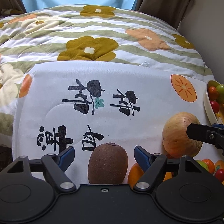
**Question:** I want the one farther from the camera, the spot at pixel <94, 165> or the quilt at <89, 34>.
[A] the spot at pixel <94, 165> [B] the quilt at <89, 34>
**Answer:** B

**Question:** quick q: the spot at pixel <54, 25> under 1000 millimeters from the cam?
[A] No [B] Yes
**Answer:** B

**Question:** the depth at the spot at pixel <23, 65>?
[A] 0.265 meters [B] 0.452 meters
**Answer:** B

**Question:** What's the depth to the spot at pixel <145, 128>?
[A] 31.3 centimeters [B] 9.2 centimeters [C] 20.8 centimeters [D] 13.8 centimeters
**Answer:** C

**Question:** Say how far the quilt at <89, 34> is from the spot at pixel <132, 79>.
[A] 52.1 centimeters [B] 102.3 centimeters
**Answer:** A

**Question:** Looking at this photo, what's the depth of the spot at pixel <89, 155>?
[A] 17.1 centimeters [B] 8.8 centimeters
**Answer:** A

